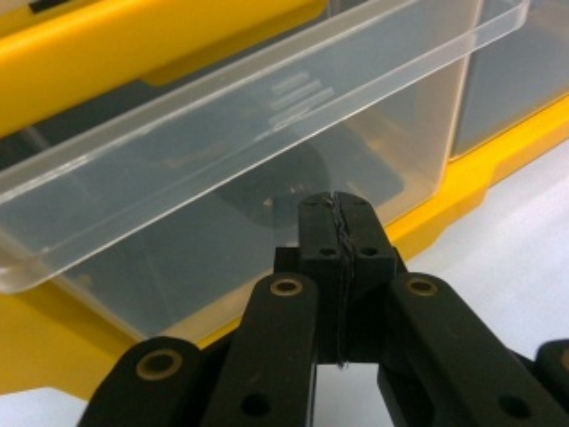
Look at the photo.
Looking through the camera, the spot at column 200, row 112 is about 0.069m away.
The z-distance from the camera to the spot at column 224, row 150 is 0.076m.
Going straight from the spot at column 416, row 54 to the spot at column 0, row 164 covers 0.086m.
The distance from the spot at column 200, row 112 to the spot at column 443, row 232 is 0.123m.
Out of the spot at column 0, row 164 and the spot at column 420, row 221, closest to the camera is the spot at column 0, row 164.
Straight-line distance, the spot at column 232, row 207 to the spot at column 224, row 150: 0.025m.
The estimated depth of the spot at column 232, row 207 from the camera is 0.099m.
